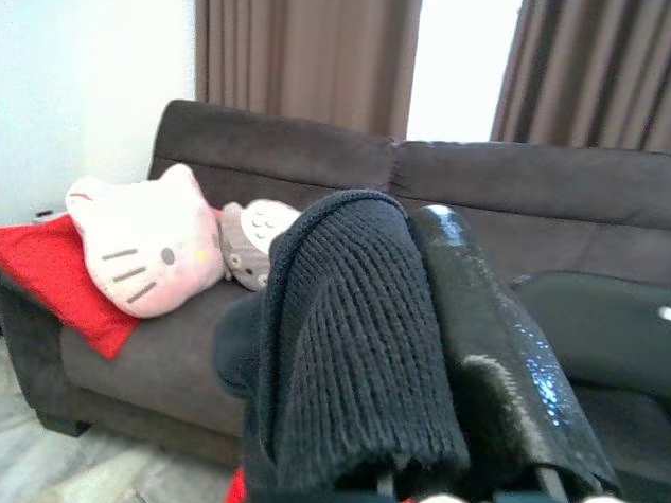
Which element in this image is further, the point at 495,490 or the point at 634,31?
the point at 634,31

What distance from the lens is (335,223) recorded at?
7.5 cm

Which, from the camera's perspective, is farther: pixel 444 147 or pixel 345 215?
pixel 444 147

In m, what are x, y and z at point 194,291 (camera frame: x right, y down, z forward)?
(-0.345, 0.099, 1.049)

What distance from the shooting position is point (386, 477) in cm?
7.4

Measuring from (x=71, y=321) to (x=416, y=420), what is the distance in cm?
104.4

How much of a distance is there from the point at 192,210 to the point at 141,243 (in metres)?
0.185

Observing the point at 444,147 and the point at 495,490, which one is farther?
the point at 444,147

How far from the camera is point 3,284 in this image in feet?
3.324

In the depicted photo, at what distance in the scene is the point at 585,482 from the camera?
0.247 ft

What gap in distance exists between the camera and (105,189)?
947 millimetres

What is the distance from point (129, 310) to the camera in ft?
3.067

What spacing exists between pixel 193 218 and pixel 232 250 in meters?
0.129

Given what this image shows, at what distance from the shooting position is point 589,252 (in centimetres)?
118.6

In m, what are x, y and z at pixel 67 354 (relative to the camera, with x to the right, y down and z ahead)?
(-0.631, 0.242, 1.005)

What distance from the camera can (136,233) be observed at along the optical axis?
0.944 metres

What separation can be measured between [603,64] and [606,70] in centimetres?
2.1

